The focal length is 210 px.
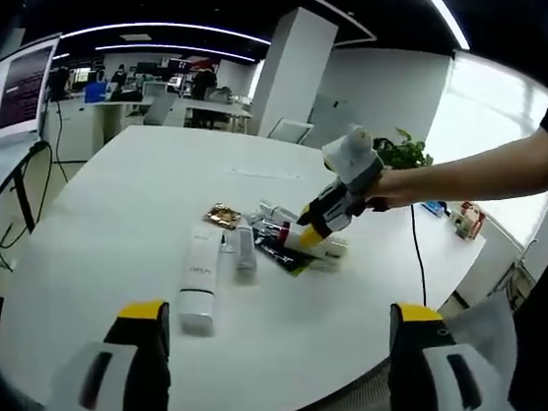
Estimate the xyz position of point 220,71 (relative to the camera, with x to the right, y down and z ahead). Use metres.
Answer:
(-1.626, -4.001, 5.139)

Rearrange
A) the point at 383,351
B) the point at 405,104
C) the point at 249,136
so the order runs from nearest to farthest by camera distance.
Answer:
the point at 383,351
the point at 249,136
the point at 405,104

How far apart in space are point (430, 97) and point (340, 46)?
224.1 cm

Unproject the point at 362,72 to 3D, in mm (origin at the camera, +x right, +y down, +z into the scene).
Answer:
(1439, -2236, 2725)

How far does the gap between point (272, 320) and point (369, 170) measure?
0.778 ft

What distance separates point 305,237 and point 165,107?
2023 mm

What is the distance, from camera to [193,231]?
0.337 meters

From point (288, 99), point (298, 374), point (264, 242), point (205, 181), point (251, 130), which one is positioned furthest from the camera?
point (251, 130)

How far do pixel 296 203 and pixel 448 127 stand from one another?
8.116ft

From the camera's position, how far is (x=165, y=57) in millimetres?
4318

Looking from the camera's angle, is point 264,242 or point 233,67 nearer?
point 264,242

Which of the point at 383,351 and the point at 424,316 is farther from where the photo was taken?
the point at 383,351

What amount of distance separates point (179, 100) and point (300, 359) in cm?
307.7

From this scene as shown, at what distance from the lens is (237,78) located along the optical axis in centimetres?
534.2

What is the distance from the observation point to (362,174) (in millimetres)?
264

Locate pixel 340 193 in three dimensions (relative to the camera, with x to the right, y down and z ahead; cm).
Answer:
(11.1, -2.0, 33.6)

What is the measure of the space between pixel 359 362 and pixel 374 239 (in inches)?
13.65

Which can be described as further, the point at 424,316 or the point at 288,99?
the point at 288,99

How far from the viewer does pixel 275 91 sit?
259.2 cm

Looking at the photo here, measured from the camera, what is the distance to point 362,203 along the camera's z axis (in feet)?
0.921

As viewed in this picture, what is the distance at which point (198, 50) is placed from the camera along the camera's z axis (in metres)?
4.623

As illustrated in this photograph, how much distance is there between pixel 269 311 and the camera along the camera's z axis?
0.810 ft

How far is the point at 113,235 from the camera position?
0.270 metres
